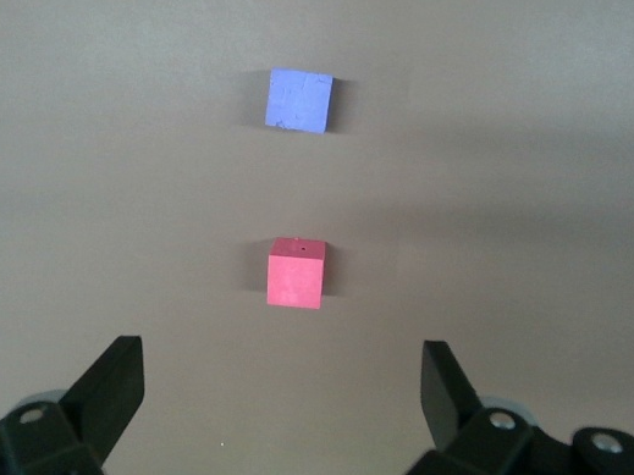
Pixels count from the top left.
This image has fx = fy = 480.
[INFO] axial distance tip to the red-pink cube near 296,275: 35.1 centimeters
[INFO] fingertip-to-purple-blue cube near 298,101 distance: 34.7 centimeters
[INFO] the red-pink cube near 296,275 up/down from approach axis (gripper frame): down by 6.4 centimeters
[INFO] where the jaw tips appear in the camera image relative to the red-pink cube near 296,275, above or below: below
